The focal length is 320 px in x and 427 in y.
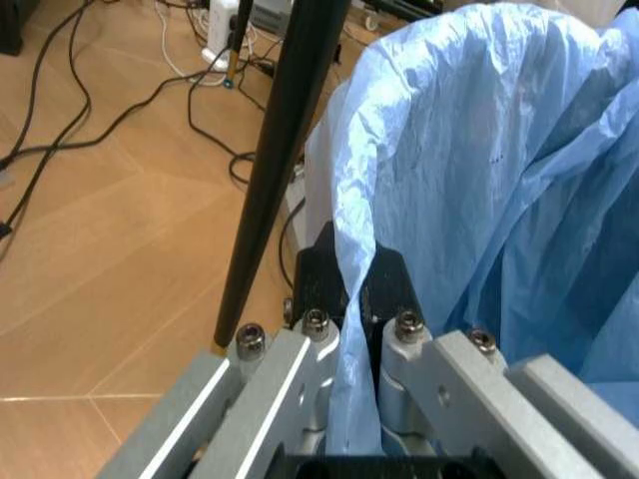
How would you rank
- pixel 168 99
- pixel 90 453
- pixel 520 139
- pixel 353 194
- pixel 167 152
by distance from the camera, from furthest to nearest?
pixel 168 99, pixel 167 152, pixel 90 453, pixel 520 139, pixel 353 194

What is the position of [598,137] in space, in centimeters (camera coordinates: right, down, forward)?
(12.8, -3.6, 14.7)

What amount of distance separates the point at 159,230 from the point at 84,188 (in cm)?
16.3

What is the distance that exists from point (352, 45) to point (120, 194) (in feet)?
4.234

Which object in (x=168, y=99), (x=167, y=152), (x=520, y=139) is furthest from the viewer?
(x=168, y=99)

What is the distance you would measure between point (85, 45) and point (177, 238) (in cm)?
59.1

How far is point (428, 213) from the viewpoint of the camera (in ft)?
0.557

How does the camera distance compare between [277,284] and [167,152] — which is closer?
[277,284]

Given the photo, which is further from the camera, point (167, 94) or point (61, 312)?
point (167, 94)

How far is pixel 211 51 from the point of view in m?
1.054

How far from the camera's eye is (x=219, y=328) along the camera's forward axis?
45.1 cm

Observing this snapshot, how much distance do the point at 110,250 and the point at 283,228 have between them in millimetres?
348

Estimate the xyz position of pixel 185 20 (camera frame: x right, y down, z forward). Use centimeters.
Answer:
(-48.8, -60.5, 116.3)

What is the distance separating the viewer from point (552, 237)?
17.7cm

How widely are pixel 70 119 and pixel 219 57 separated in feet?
1.517

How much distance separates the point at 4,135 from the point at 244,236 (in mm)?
634

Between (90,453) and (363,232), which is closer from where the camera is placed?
(363,232)

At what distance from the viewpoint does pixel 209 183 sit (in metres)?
0.771

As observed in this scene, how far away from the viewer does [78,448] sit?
1.396ft

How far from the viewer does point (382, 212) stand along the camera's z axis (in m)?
0.156

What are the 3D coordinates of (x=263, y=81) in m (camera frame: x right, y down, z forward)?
(-0.195, -0.421, 1.123)

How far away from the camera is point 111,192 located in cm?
66.0

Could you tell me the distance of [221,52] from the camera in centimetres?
103.0
